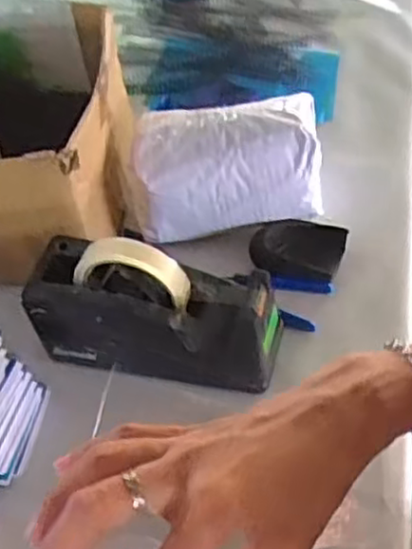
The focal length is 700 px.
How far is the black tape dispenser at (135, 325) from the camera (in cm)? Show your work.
Edges: (22, 294), (281, 340)
Physical size ≈ 22.3 cm
Apparent size = √((281 − 22)² + (340 − 294)²) = 263 px
Depth = focal length × physical size / apparent size = 700 × 22.3 / 263 = 59.4 cm
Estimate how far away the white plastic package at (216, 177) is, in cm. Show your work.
Edges: (135, 179), (321, 157)
Physical size ≈ 18.7 cm
Apparent size = √((321 − 135)² + (179 − 157)²) = 187 px
Depth = focal length × physical size / apparent size = 700 × 18.7 / 187 = 70.0 cm
